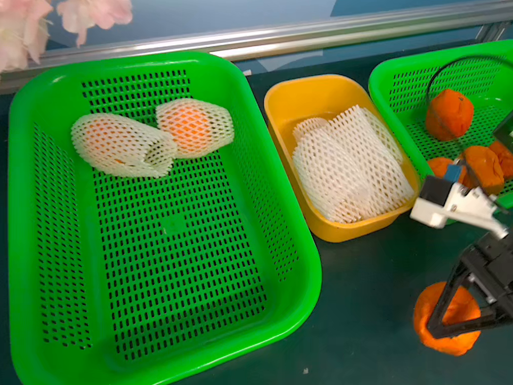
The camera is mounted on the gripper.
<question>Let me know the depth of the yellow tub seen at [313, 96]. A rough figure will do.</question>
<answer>54 centimetres</answer>
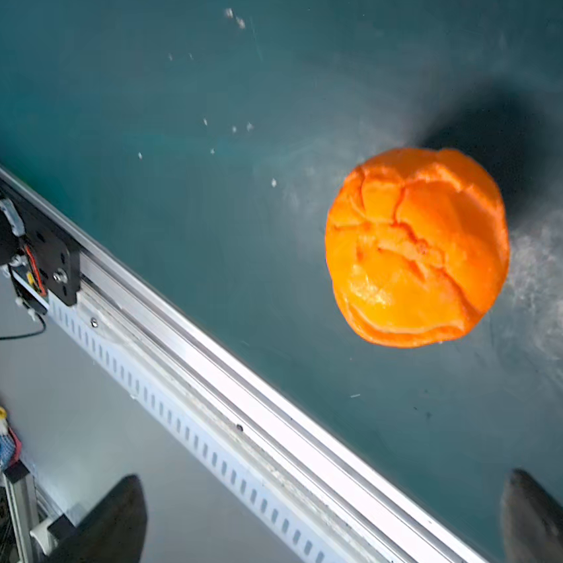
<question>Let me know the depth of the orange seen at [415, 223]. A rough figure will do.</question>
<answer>15 centimetres</answer>
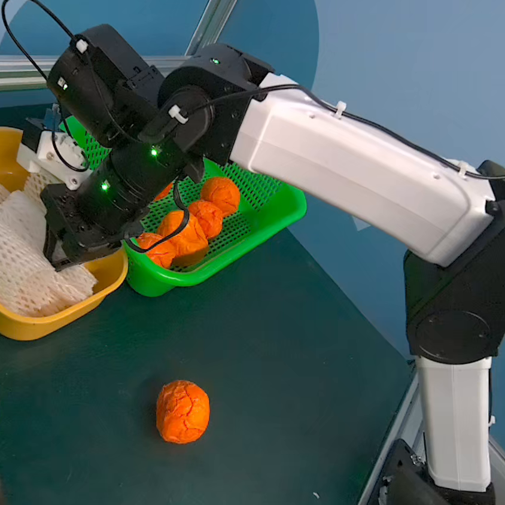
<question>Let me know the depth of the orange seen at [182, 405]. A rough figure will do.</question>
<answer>42 centimetres</answer>
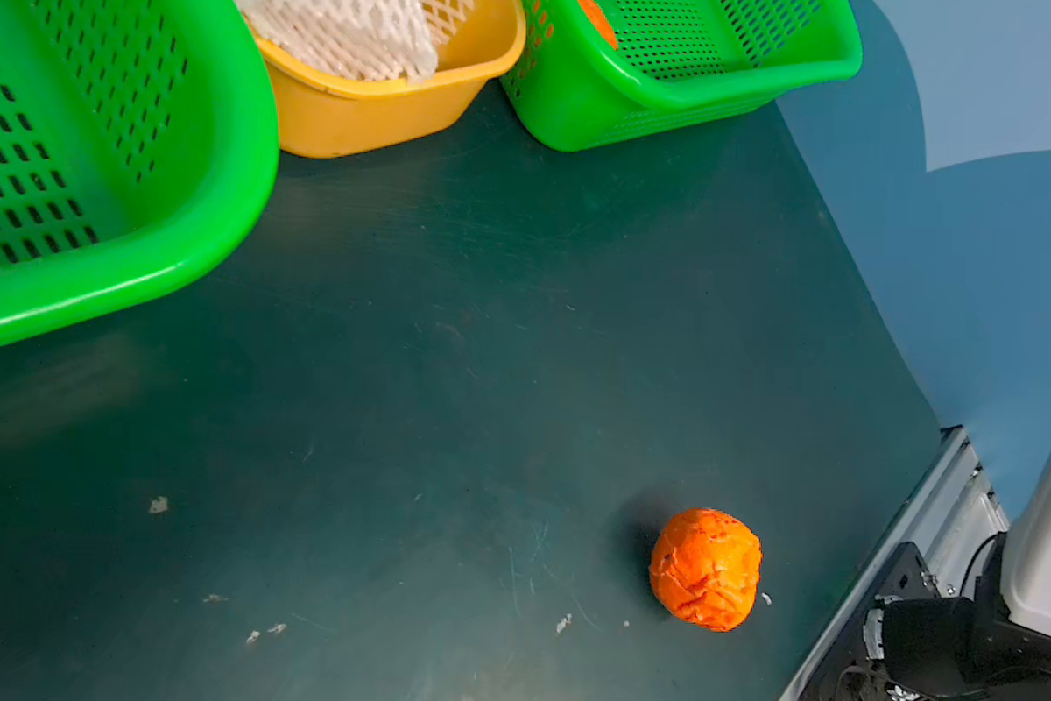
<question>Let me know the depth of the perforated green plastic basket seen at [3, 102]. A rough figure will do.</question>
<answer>22 centimetres</answer>
